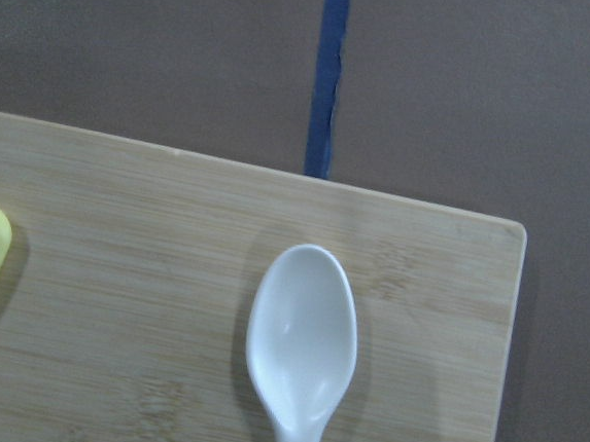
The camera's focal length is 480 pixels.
Q: For this image, determine the depth of the spot at pixel (130, 356). I need it in inches. Format: JSON
A: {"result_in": 6.0}
Q: In this picture, how far from the camera is the spot at pixel (262, 324) (inches)? Format: JSON
A: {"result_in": 5.8}
Q: What's the camera's distance to the spot at pixel (276, 241) (inches)? Format: JSON
A: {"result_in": 6.2}
